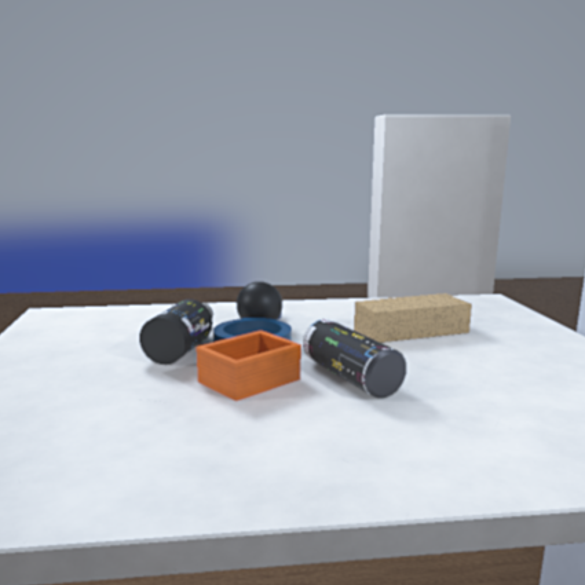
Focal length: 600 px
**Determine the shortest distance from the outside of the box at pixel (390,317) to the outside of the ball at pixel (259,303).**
10.0 cm

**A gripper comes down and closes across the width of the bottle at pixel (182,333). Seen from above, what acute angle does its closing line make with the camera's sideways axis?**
14°

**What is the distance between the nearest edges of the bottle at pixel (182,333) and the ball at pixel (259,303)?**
3.7 cm

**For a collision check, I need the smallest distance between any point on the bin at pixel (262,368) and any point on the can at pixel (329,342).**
2.5 cm

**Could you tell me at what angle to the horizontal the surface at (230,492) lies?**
0°

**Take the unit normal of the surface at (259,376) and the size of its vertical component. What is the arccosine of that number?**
90°

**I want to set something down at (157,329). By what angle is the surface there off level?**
90°

